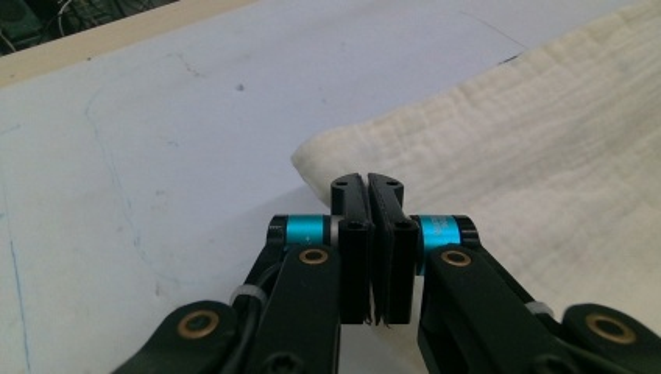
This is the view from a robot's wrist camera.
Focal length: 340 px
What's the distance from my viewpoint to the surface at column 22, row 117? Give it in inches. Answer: 9
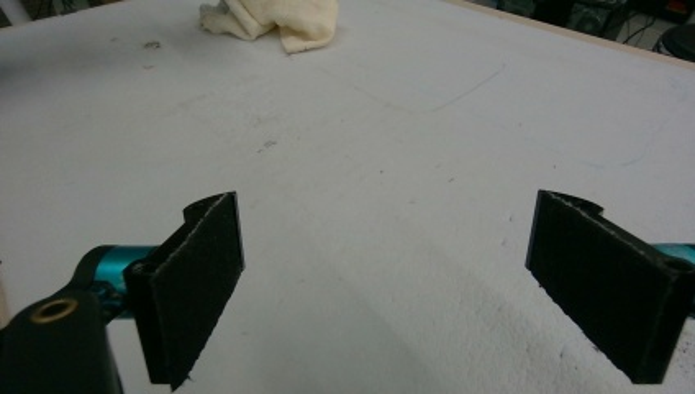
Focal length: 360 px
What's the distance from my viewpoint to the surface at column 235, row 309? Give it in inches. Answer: 6
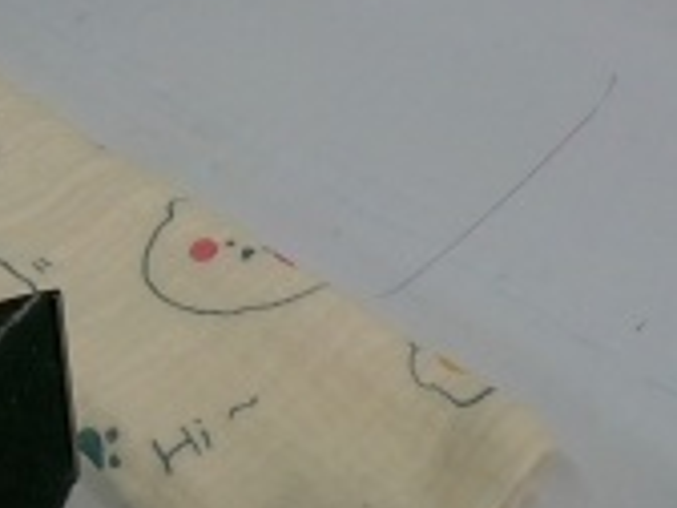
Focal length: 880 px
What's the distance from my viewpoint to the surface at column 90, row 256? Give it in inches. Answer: 9
